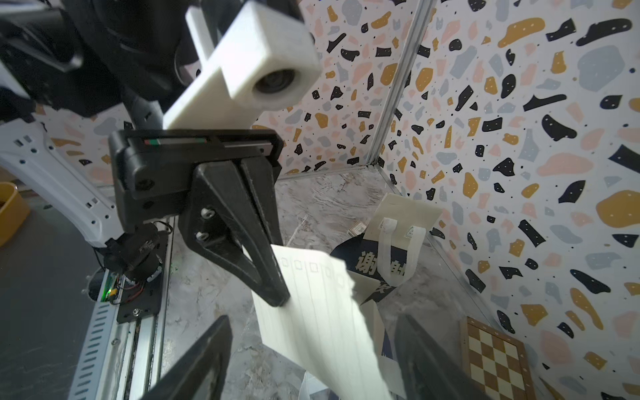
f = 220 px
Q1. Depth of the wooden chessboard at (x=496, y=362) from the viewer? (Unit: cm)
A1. 45.7 cm.

